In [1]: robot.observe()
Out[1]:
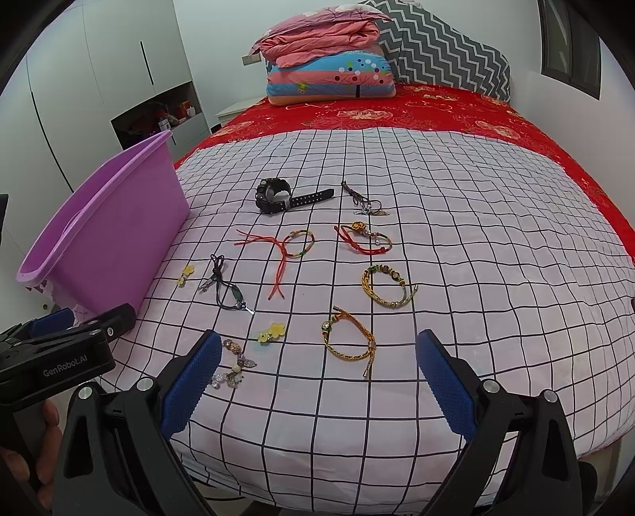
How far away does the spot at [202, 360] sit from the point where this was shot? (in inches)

3 inches

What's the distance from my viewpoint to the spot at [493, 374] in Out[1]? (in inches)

8 inches

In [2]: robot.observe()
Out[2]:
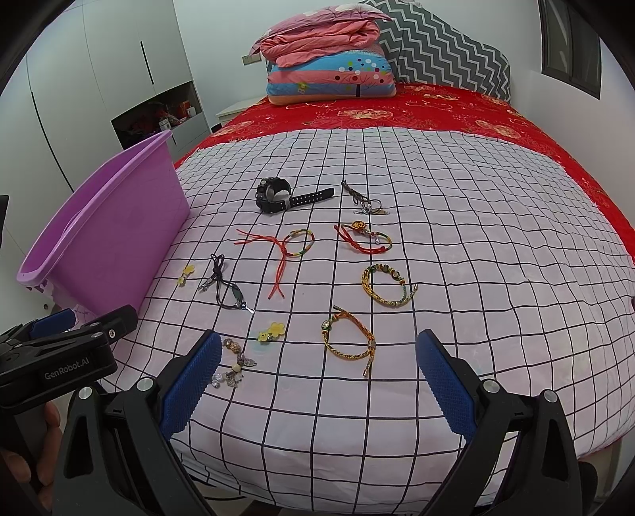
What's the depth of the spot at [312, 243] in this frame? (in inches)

14 inches

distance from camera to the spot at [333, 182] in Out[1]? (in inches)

18 inches

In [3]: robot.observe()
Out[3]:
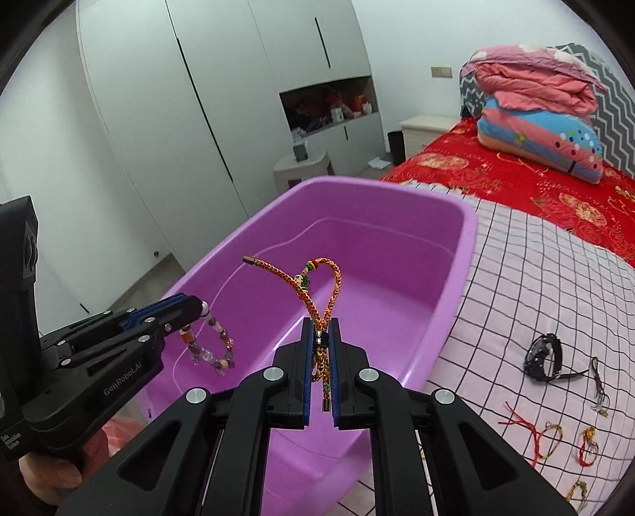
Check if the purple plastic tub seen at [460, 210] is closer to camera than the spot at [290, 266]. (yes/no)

yes

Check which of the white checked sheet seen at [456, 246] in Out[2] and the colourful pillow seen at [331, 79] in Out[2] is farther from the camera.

the colourful pillow

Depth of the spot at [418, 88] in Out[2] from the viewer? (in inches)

45 inches

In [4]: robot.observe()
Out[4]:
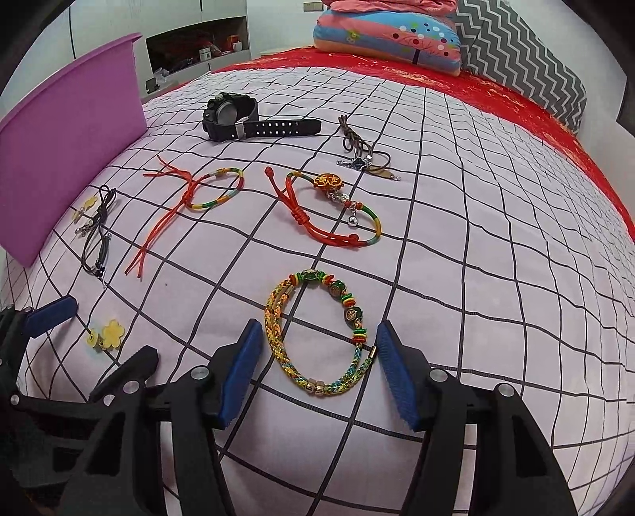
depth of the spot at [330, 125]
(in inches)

10 inches

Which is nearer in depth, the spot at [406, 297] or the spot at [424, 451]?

the spot at [424, 451]

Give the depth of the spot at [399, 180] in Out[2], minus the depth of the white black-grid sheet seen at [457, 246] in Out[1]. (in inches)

5 inches

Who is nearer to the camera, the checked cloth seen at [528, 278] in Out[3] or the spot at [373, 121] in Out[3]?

the checked cloth seen at [528, 278] in Out[3]

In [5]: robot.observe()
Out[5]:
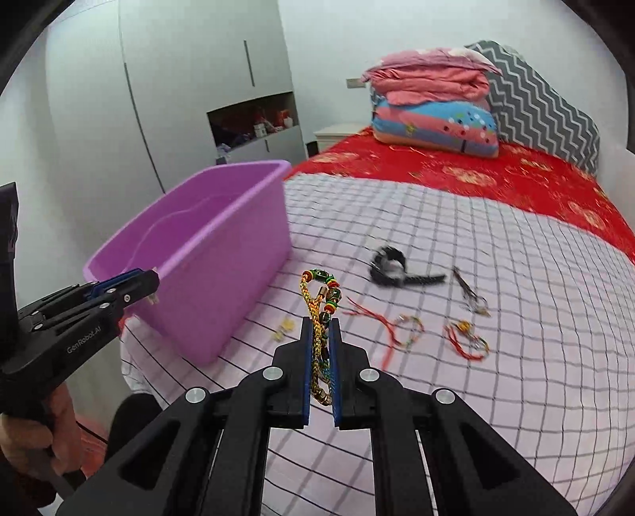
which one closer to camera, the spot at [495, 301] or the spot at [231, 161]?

the spot at [495, 301]

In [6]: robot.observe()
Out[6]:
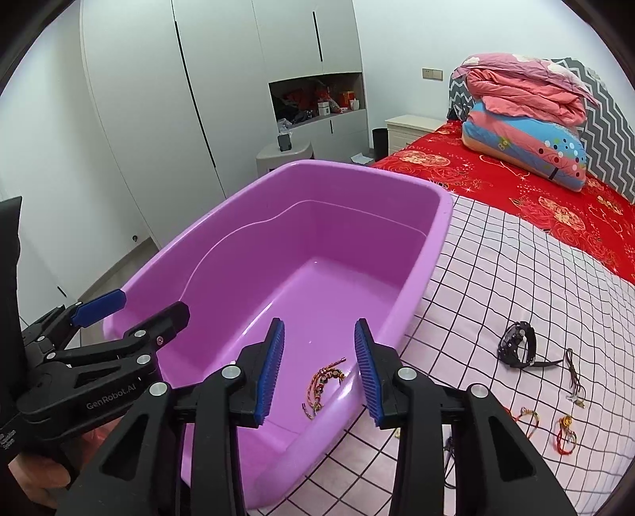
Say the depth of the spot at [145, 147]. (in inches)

36 inches

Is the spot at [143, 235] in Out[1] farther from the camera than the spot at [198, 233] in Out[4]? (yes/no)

yes

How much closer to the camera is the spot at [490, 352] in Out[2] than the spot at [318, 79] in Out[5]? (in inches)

60 inches

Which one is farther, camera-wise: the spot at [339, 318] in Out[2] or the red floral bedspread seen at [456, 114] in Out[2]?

the red floral bedspread seen at [456, 114] in Out[2]

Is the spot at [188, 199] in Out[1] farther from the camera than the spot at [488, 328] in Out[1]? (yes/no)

yes

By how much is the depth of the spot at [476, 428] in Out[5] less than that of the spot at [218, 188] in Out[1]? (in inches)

18 inches

